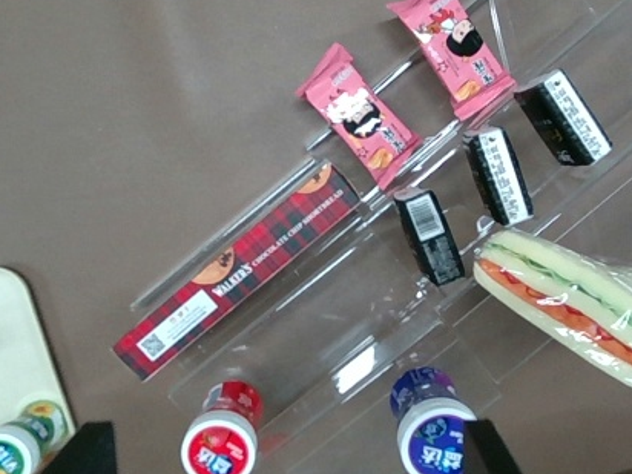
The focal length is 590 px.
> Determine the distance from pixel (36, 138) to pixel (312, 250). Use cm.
29.3 cm.
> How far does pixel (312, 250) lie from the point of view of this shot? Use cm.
58.5 cm.
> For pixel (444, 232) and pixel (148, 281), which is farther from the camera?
Pixel (148, 281).
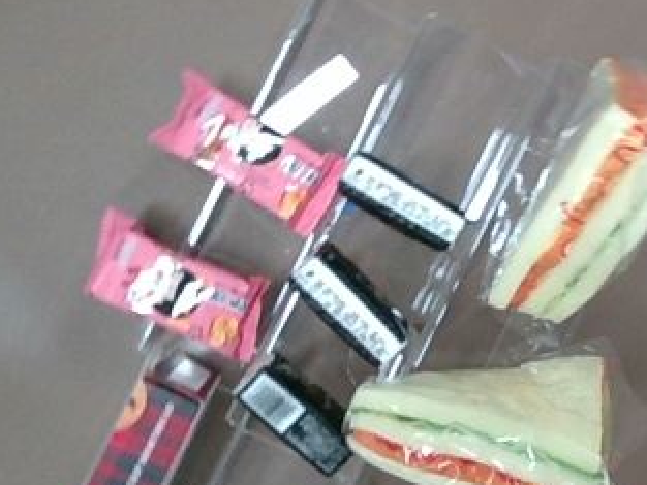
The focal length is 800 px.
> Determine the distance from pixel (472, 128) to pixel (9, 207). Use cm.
33.6 cm.
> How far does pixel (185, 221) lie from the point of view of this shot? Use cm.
60.2 cm.
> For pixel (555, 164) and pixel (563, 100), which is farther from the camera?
Pixel (563, 100).
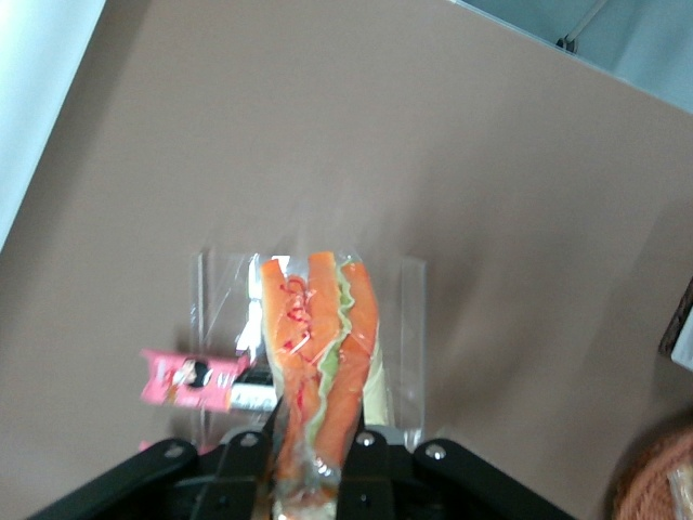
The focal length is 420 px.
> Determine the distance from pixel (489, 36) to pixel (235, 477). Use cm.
51.0 cm.
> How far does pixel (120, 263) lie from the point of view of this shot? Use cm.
49.1 cm.
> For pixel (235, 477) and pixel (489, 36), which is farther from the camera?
Pixel (489, 36).
